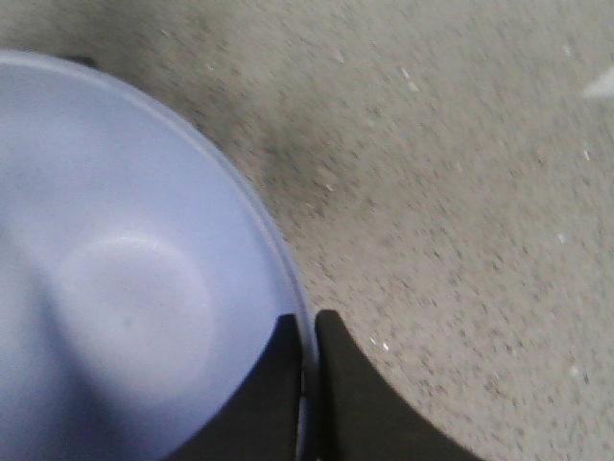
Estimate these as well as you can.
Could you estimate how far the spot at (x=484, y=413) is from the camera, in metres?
0.262 m.
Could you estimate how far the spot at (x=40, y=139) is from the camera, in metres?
0.132 m.
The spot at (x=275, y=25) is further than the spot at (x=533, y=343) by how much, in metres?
0.044 m.
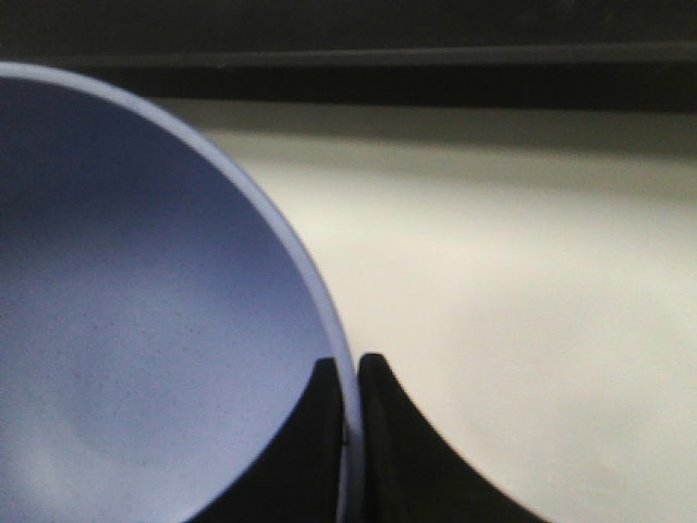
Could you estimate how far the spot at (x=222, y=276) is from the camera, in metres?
0.143 m.
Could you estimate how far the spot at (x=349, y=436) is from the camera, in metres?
0.096 m.
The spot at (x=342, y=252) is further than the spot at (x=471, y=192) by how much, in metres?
0.057 m.
